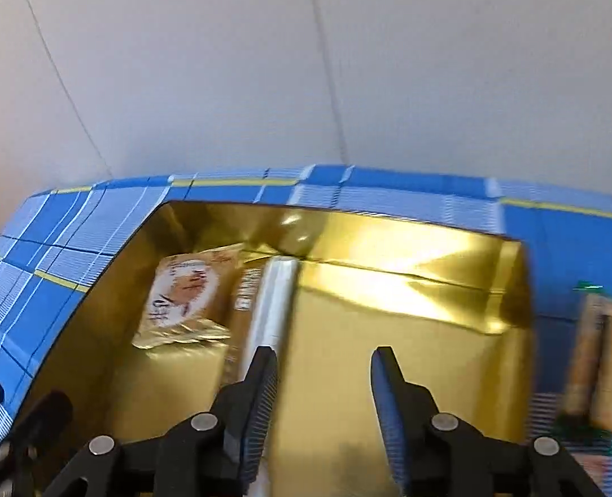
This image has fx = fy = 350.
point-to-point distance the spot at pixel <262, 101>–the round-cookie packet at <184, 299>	22.0 cm
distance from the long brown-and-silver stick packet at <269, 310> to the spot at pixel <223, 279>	4.3 cm
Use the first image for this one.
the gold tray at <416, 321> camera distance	20.5 cm
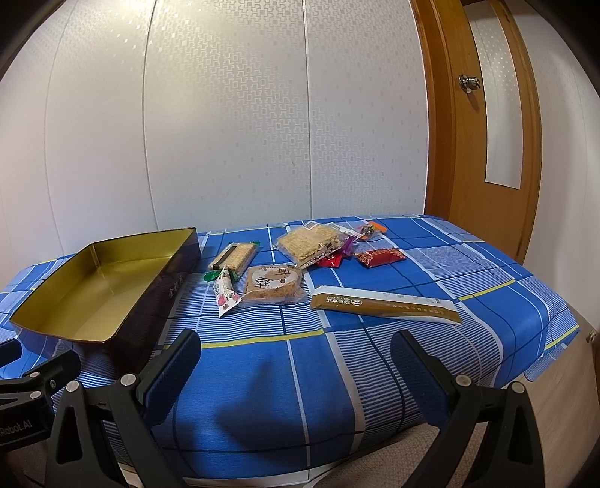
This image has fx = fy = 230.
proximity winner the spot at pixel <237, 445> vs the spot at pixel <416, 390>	The spot at pixel <416, 390>
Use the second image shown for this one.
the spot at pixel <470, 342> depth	17.3 cm
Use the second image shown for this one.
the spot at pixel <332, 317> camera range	23.2 cm
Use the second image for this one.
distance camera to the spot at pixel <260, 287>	24.9 cm
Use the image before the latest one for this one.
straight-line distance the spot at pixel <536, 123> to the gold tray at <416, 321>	22.1 cm
